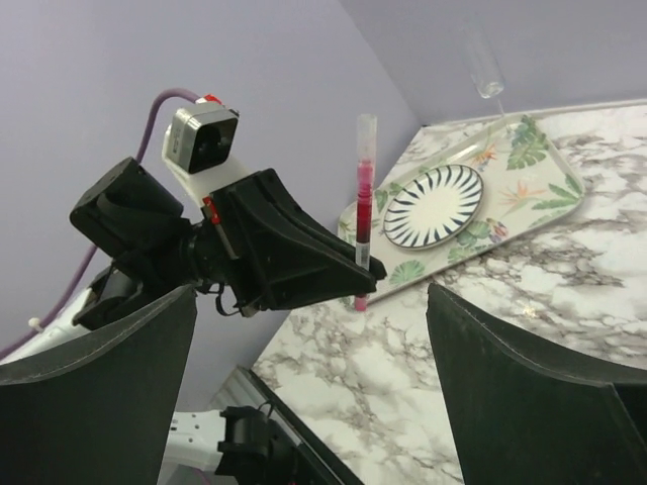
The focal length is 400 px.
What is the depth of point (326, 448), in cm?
59.8
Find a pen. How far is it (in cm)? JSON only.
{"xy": [360, 202], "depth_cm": 25.1}
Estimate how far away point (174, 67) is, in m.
0.691
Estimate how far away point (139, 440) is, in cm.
10.3
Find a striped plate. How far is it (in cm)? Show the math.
Pixel: (435, 205)
Endpoints: (390, 241), (477, 173)
Size in pixels = √((477 − 390)² + (241 − 173)²) = 110 px
Actual size ≈ 20.1 cm
Depth = focal length × actual size / size in pixels = 400 × 20.1 / 110 = 73.1 cm
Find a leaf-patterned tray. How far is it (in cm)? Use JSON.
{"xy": [547, 171], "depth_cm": 65.0}
